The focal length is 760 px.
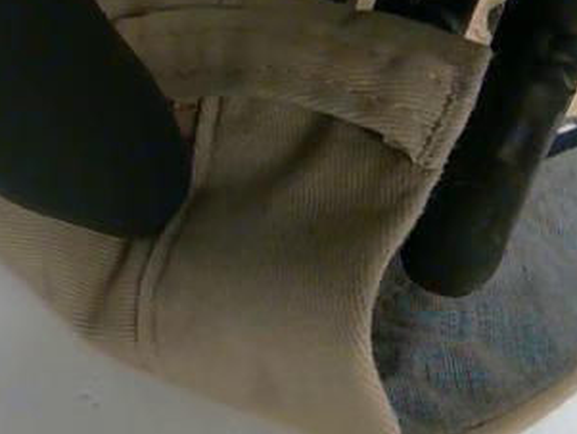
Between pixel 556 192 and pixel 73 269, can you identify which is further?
pixel 556 192

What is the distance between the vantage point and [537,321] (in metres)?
0.152

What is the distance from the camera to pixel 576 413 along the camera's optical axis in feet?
0.492

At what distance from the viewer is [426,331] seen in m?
0.139

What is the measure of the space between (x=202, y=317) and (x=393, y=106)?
35 mm

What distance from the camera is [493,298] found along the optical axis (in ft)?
0.496

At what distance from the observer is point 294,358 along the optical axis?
0.092 meters

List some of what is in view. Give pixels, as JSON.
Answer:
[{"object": "tan waistband", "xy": [284, 187]}]

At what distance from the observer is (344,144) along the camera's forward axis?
0.307 ft

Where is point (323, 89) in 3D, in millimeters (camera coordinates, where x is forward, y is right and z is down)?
(93, 4, -15)

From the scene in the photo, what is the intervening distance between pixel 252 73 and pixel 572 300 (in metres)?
0.096

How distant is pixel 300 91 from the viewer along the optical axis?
0.094 metres

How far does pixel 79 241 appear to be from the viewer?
0.344 ft

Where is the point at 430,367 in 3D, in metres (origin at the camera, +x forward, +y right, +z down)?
(0.134, 0.025, 0.027)

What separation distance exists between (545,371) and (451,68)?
0.255 feet

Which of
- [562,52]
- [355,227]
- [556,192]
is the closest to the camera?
[355,227]

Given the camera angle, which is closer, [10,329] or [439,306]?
[10,329]

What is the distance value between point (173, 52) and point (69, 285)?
0.115 ft
